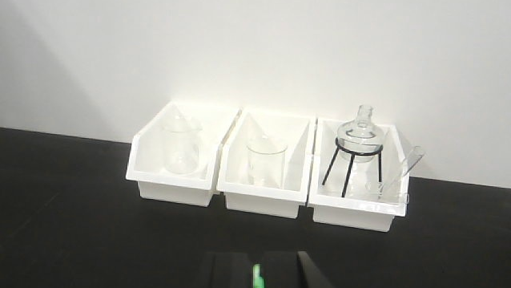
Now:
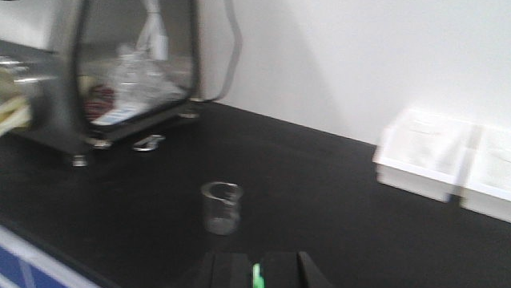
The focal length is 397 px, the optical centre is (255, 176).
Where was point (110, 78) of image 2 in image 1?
out of view
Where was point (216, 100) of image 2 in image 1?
out of view
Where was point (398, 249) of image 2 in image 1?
out of view
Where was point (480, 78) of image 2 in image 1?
[229, 62]
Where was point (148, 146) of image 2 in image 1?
out of view
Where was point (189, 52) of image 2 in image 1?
out of view
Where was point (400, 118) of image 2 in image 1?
[157, 116]
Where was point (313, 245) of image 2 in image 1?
out of view
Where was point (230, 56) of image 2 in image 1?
out of view
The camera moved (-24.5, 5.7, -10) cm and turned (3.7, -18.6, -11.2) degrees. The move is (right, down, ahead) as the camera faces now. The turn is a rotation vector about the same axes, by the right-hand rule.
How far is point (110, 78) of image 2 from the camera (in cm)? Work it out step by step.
In image 1: out of view, so can't triangulate
Depth ≈ 91.4 cm
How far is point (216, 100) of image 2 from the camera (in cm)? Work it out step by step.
In image 1: out of view, so can't triangulate
Depth ≈ 127.8 cm
